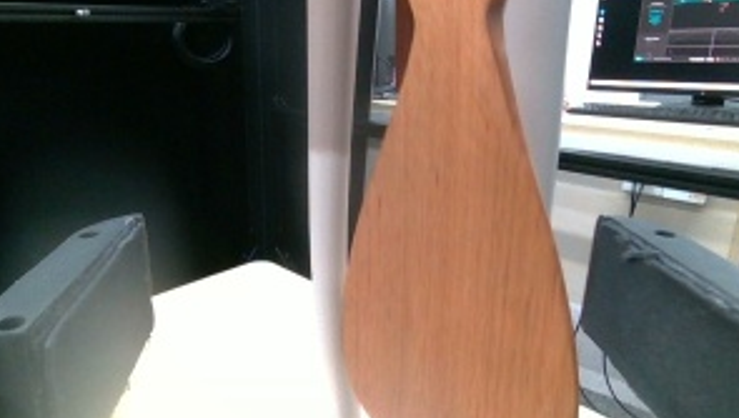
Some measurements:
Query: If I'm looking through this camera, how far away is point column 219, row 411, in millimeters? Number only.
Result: 472
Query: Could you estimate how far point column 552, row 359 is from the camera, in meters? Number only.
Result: 0.130
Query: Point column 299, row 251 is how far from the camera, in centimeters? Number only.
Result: 165.3
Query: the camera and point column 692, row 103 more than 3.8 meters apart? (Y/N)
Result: N
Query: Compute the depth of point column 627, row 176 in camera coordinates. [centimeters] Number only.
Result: 102.0
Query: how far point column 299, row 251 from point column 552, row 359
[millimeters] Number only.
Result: 1547
